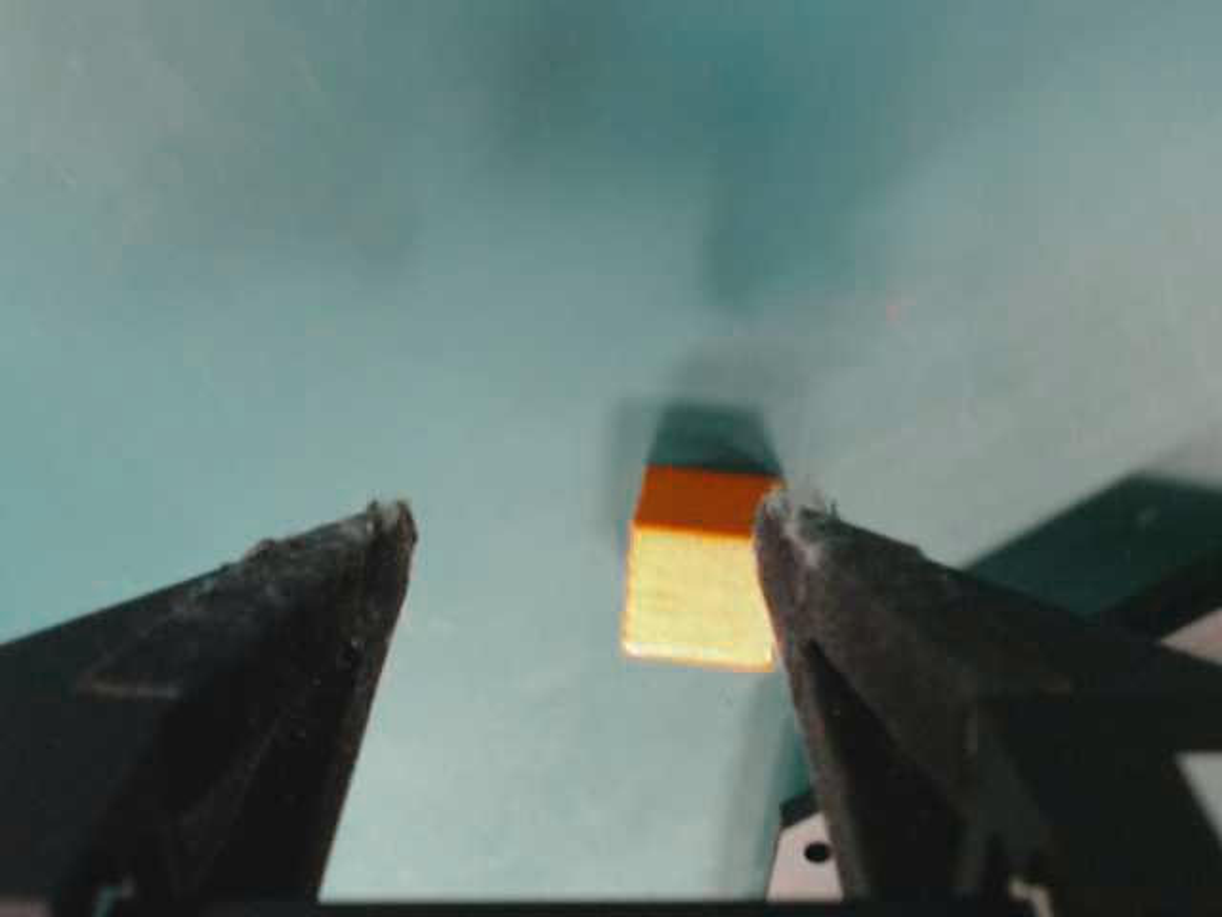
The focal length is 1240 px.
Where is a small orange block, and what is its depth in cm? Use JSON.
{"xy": [694, 602], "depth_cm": 19.3}
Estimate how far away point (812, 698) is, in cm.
13.2
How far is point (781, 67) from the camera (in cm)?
18.2
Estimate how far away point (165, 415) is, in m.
0.213
